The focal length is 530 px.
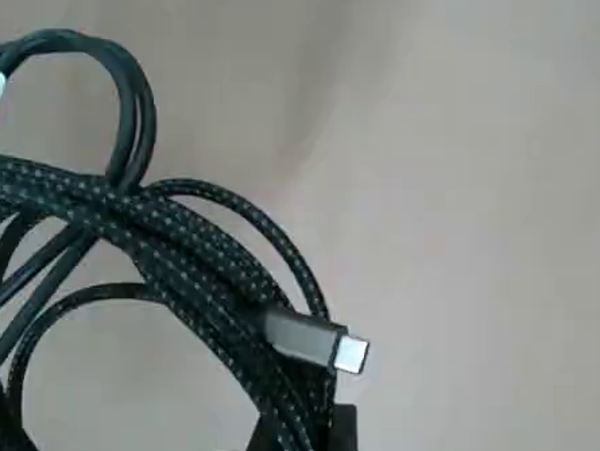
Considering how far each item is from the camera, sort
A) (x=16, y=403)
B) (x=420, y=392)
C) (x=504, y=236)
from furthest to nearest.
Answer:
(x=420, y=392) > (x=504, y=236) > (x=16, y=403)

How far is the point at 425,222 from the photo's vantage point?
0.360 meters

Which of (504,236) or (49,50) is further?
(504,236)

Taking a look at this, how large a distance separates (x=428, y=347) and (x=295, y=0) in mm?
254

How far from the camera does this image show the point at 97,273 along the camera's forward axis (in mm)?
352

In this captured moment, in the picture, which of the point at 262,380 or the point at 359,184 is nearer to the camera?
the point at 262,380

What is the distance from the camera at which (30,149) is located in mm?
370

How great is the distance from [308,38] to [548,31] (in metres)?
0.150

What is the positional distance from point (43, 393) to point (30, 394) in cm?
1.1

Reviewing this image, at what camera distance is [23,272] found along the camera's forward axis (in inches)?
5.50

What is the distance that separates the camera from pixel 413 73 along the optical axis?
337 millimetres

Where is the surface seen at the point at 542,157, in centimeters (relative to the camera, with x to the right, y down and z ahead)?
(16.2, -4.6, 34.1)

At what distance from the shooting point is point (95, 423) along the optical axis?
417 mm

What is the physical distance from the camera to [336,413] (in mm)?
136

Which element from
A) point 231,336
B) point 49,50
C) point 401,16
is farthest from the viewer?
point 401,16

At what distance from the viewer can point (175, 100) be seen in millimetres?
354

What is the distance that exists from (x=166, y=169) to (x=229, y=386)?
168mm

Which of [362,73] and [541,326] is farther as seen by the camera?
[541,326]

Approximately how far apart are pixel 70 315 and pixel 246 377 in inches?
12.51

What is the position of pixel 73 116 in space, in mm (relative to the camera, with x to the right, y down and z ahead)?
(-149, -71, 364)

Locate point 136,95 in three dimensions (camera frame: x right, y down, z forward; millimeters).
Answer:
(-39, -31, 131)

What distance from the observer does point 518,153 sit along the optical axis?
1.120 feet

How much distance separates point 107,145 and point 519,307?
310 millimetres
